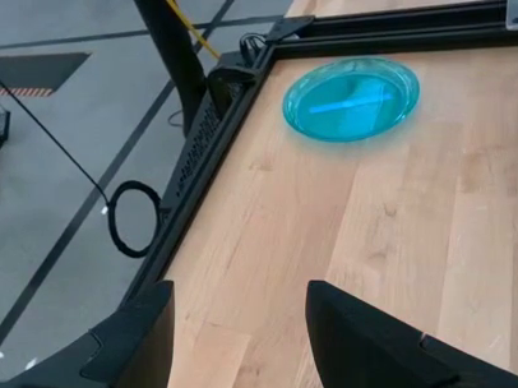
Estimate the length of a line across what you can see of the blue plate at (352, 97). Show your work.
True size ≈ 15.4 cm
Edge pixels: (285, 119), (416, 80)
Size in pixels = √((416 - 285)² + (119 - 80)²) = 137 px
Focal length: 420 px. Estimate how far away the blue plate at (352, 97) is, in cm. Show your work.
Distance from the camera = focal length · true size / size in pixels = 420 · 15.4 / 137 = 47.2 cm
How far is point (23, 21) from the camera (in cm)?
388.0
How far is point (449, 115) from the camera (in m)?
0.44
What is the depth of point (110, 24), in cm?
317.8
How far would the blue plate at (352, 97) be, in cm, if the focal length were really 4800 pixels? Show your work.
Distance from the camera = focal length · true size / size in pixels = 4800 · 15.4 / 137 = 539.6 cm
